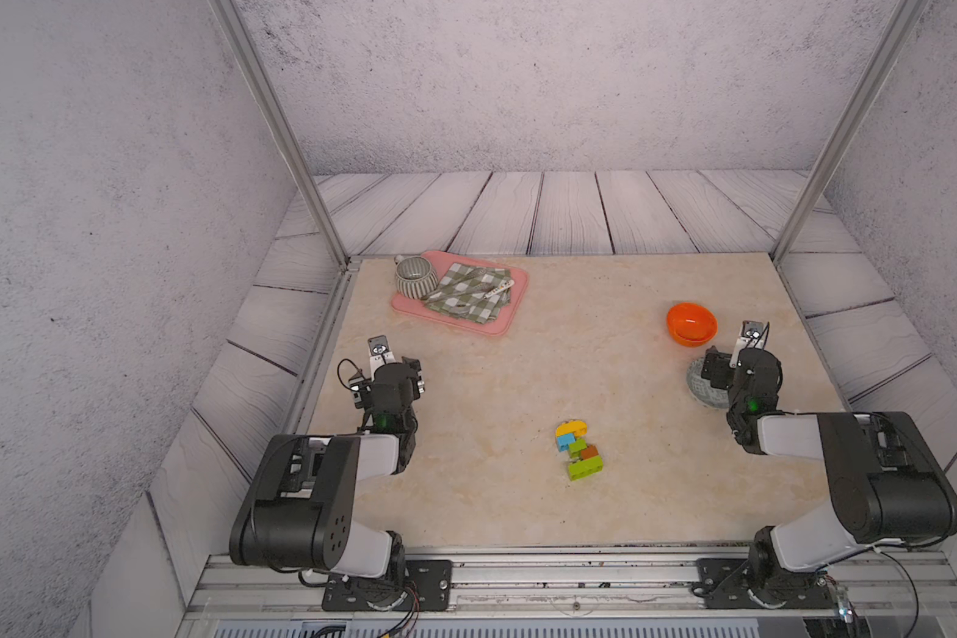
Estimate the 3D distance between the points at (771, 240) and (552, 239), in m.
0.591
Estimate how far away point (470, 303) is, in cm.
112.4
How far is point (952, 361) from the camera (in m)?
0.755
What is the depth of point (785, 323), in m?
1.093
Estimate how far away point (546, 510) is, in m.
0.830
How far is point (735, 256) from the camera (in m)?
1.248
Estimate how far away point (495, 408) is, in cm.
96.9
